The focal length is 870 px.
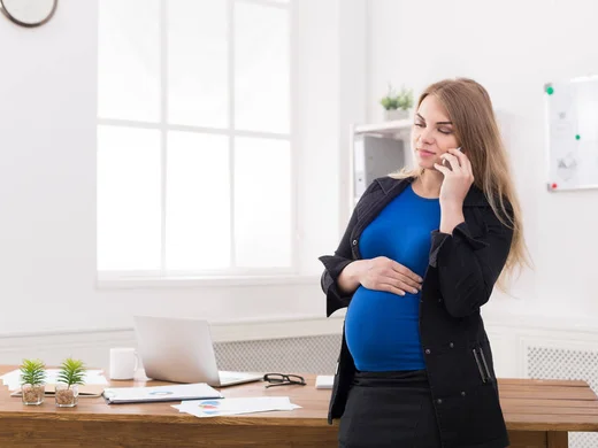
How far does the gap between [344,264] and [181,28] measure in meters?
2.72

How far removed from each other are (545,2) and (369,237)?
95.2 inches

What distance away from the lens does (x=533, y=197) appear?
3.97 meters

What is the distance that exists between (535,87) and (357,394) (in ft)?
8.08

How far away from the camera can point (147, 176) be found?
169 inches

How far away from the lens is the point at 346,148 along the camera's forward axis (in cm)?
464

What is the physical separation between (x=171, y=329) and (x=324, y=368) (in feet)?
6.63

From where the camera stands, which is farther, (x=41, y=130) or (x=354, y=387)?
(x=41, y=130)

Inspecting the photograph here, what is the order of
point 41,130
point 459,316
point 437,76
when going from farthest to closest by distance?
point 437,76 → point 41,130 → point 459,316

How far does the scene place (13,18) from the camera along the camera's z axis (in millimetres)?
3626

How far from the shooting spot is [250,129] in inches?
183

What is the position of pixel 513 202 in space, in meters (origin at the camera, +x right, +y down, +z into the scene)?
(0.48, -0.05, 1.95)

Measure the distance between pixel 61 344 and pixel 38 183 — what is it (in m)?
0.69

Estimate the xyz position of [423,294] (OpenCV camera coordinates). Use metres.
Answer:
(0.27, 0.15, 1.86)

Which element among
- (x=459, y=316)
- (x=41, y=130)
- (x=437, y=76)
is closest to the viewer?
(x=459, y=316)

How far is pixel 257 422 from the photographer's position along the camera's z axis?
7.21ft

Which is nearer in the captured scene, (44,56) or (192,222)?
(44,56)

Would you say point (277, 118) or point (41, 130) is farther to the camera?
point (277, 118)

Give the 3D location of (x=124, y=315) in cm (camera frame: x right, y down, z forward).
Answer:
(-78, 41, 391)

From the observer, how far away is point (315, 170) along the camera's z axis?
4.73 meters

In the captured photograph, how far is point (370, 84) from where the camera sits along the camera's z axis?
4.73 metres

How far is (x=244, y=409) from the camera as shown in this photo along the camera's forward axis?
7.48 ft

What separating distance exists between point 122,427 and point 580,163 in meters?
2.40
